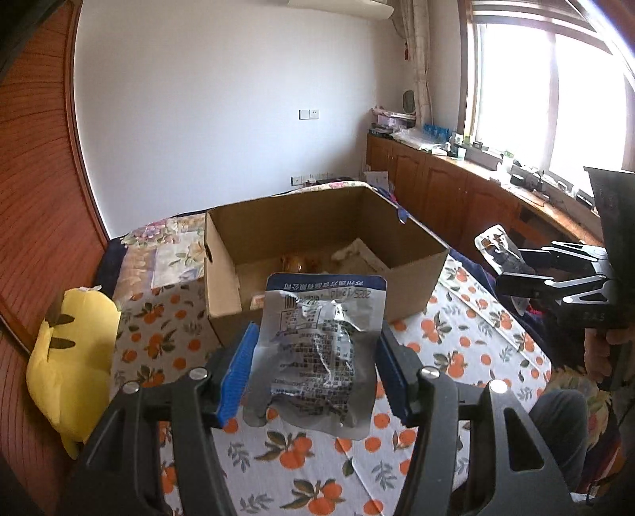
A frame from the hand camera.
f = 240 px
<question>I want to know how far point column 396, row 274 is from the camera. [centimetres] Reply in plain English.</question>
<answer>Maybe 26.5 cm.</answer>
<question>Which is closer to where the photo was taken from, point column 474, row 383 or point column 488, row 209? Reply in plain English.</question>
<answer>Point column 474, row 383 is closer.</answer>
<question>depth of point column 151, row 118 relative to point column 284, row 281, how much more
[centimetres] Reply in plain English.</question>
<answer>Just about 114.4 cm.</answer>
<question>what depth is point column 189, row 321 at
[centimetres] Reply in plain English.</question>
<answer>Close to 34.2 cm.</answer>
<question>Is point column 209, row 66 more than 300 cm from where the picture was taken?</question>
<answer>no</answer>
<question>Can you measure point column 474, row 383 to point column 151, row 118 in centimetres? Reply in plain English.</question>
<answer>The distance is about 218.2 cm.</answer>
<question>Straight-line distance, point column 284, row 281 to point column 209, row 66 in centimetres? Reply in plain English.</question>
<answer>That's roughly 198.9 cm.</answer>
